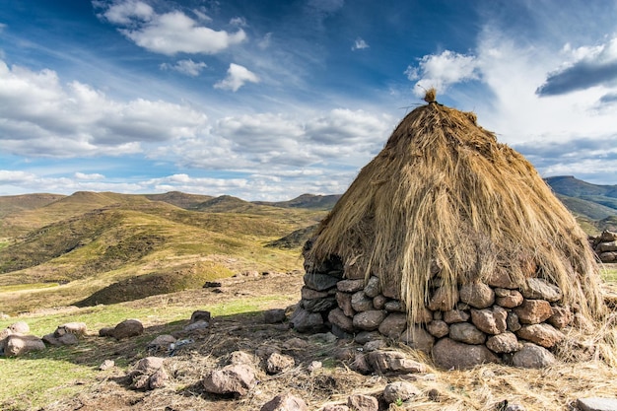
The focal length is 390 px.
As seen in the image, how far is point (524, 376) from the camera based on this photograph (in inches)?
210

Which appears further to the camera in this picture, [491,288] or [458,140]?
[458,140]

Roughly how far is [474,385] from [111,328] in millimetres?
8024

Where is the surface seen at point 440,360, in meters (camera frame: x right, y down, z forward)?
(2.02, 2.37, 5.94)

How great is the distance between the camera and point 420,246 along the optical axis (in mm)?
6500

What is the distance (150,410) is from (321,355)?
2.68 metres

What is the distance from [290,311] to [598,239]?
40.8 ft

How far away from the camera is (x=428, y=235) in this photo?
6.61 metres

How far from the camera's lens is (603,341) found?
6.02 metres

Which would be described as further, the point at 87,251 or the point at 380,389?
the point at 87,251

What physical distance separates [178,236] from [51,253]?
78.8 feet

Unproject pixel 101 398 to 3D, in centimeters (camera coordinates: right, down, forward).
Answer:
(-293, 273, 548)

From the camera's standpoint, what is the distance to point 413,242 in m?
6.54

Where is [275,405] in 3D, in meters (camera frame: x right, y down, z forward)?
(-0.39, 2.36, 4.57)

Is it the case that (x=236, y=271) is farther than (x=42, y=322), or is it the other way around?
(x=236, y=271)

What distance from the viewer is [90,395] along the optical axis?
18.2 ft

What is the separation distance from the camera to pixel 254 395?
17.1 feet

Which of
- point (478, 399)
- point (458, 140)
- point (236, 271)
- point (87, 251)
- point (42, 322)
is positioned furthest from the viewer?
point (87, 251)

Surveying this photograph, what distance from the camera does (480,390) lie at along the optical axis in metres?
4.91

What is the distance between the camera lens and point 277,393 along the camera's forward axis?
527 centimetres

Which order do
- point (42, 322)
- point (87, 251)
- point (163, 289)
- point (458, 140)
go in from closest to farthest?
point (458, 140)
point (42, 322)
point (163, 289)
point (87, 251)

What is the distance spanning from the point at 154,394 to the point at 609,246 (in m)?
15.4

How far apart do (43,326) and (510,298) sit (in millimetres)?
12146
